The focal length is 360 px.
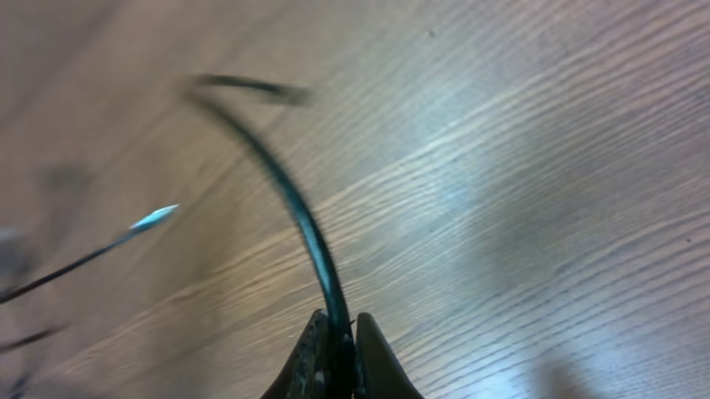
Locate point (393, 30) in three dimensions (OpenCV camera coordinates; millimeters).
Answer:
(42, -169, 361)

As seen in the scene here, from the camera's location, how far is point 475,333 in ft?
1.185

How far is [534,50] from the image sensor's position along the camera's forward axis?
323 millimetres

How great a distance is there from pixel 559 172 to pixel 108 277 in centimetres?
59.6

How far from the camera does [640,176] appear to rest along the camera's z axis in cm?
30.5

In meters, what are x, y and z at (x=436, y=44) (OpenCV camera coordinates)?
(0.082, -0.149, 0.349)

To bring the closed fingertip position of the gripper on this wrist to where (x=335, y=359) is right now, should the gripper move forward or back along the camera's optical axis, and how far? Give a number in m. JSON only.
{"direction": "back", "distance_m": 0.021}

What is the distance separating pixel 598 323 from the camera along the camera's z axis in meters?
0.325

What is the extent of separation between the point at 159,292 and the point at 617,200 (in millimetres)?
544

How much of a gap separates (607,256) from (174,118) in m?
0.500

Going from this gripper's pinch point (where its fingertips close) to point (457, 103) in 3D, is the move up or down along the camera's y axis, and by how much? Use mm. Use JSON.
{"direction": "up", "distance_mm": 126}

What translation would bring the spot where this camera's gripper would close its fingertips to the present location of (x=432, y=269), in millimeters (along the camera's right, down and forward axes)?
(83, 39, 275)

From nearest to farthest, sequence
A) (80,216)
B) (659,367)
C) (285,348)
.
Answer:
(659,367) → (285,348) → (80,216)

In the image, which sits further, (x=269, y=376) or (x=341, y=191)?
(x=269, y=376)

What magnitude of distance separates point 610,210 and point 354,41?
291 mm

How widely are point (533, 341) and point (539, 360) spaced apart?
0.063 ft

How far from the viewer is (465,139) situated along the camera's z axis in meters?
0.348

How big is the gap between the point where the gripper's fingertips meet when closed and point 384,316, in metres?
0.312

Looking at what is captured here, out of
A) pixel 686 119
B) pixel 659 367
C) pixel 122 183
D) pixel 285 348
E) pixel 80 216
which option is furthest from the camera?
pixel 80 216

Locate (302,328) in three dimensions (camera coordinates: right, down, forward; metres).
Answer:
(-0.058, 0.155, 0.424)

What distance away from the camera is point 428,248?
36.9cm

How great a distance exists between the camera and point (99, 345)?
1.771 feet

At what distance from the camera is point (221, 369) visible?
0.469m

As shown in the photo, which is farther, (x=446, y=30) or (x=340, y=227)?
(x=340, y=227)

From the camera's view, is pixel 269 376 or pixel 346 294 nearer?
pixel 346 294

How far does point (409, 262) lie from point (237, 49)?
313 mm

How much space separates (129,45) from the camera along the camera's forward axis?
18.56 inches
